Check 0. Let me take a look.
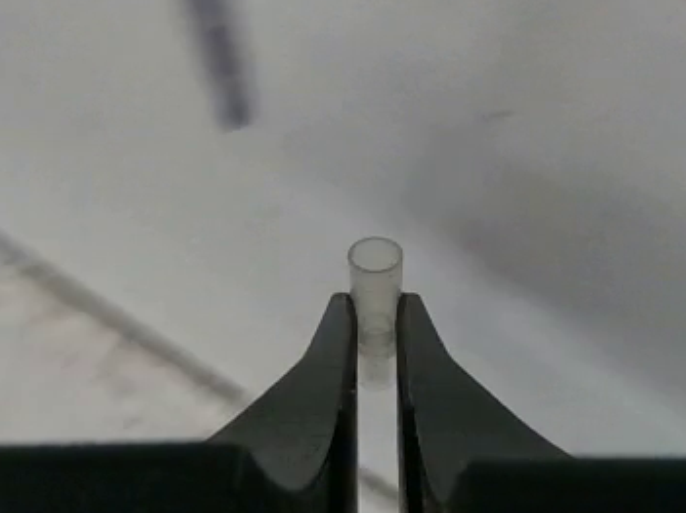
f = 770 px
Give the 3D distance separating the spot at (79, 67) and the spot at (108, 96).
~0.9 cm
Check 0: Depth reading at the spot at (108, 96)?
~17.5 cm
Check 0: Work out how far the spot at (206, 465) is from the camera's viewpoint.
~3.7 cm
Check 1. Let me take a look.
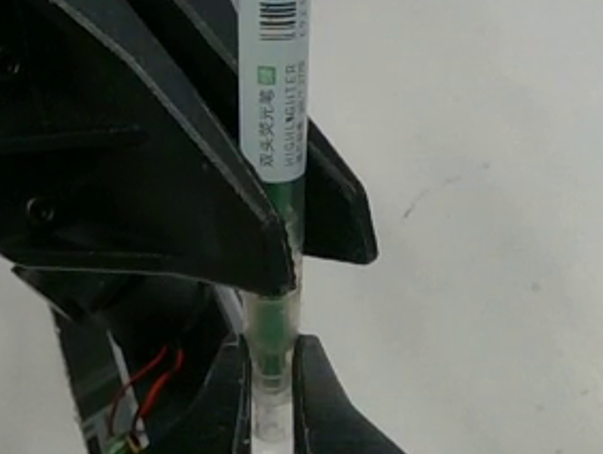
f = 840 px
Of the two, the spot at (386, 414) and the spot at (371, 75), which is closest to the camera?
the spot at (386, 414)
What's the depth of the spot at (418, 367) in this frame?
~45.1 cm
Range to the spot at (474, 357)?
~44.2 cm
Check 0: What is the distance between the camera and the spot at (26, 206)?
~20.0 cm
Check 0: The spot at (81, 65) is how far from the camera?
~17.2 cm
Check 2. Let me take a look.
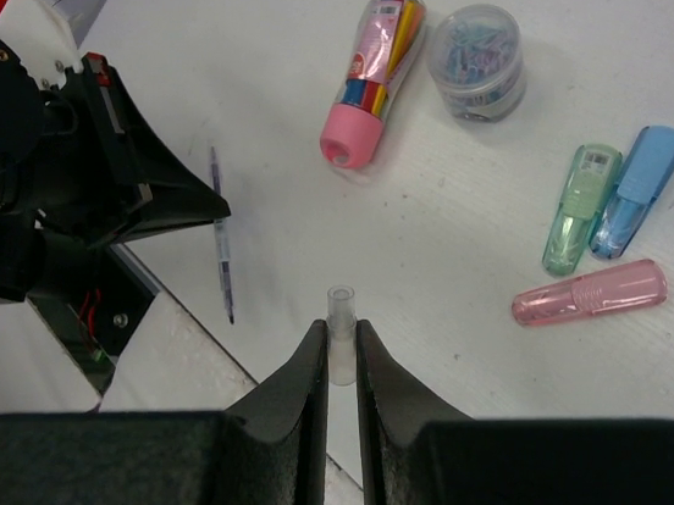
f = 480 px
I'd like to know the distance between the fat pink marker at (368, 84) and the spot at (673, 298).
~24.1 cm
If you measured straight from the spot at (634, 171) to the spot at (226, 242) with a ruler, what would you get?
~31.4 cm
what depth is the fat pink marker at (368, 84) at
~35.1 cm
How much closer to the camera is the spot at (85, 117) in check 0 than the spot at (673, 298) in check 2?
9.0 cm
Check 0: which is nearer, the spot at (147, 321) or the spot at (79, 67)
the spot at (79, 67)
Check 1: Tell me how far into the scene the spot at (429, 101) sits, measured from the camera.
~56.1 cm
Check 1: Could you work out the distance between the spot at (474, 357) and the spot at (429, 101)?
~19.3 cm
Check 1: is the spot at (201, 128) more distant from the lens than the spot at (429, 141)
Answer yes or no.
no
